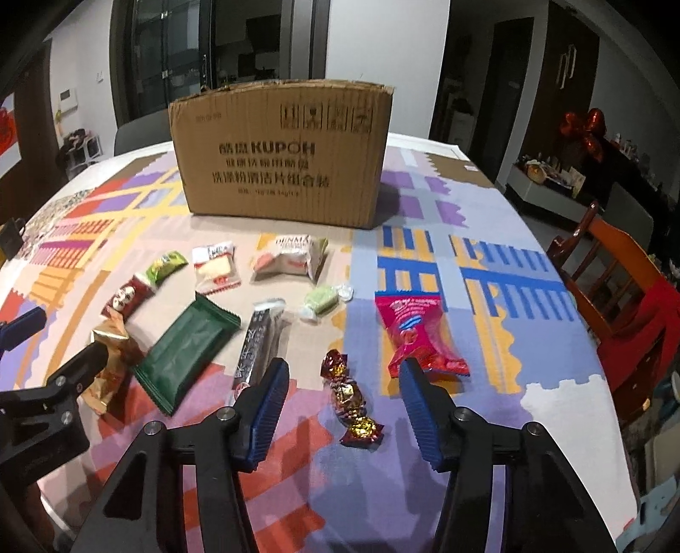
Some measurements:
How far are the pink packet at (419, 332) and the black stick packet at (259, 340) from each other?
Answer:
10.5 centimetres
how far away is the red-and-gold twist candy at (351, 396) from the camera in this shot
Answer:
14.6 centimetres
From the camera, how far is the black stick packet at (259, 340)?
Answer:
16.6 centimetres
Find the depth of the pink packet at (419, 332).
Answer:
16.4 centimetres
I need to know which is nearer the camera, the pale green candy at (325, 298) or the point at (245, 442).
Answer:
the point at (245, 442)
